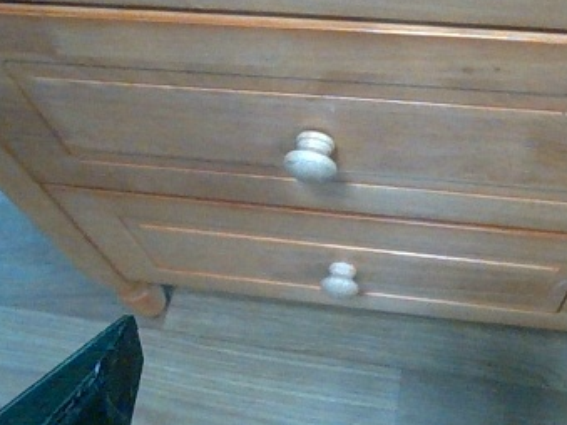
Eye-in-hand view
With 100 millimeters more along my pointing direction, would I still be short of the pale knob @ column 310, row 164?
yes

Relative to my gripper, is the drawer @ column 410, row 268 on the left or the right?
My answer: right.

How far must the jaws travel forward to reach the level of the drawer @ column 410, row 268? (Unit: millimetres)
Something like 269 millimeters.

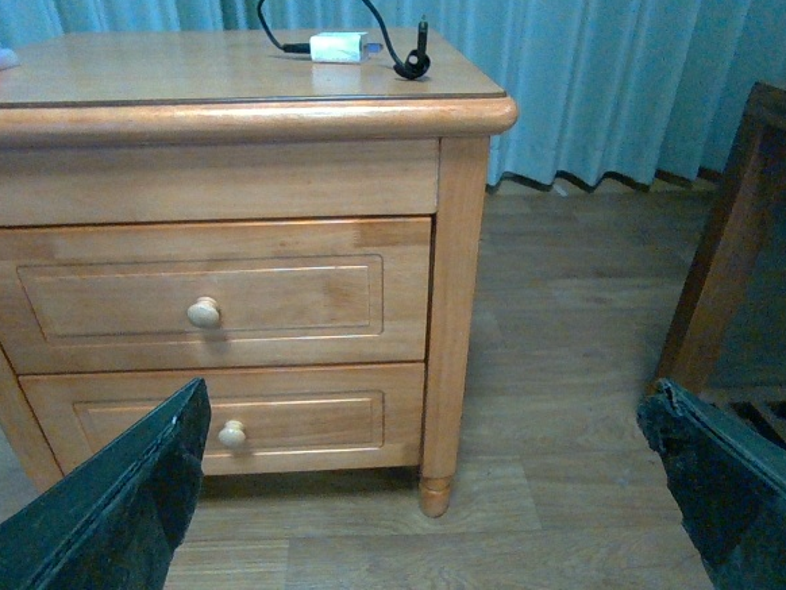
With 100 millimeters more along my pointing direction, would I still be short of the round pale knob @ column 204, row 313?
yes

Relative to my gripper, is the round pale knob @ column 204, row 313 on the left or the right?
My answer: left.

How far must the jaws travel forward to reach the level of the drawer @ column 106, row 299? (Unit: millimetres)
Something like 297 millimeters.

